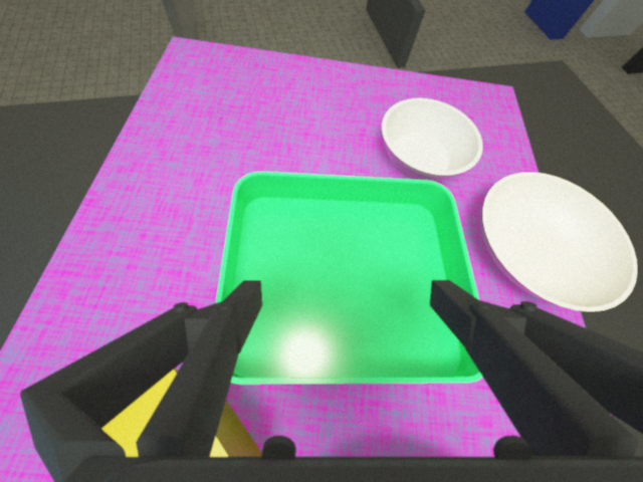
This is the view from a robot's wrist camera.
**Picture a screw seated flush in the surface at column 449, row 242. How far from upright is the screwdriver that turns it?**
90°

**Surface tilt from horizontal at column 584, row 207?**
61°

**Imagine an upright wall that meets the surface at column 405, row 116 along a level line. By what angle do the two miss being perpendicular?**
63°

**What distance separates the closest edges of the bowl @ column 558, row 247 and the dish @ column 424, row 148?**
2.5 cm

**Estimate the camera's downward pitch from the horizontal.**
64°

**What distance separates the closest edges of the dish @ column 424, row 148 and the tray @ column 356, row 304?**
1.2 cm

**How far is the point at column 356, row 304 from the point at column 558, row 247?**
19.6 cm

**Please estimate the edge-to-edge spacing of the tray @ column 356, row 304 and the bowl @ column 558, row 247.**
2.1 cm

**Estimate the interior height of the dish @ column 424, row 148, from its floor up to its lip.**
2.8 cm

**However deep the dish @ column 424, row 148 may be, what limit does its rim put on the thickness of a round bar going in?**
8.9 cm

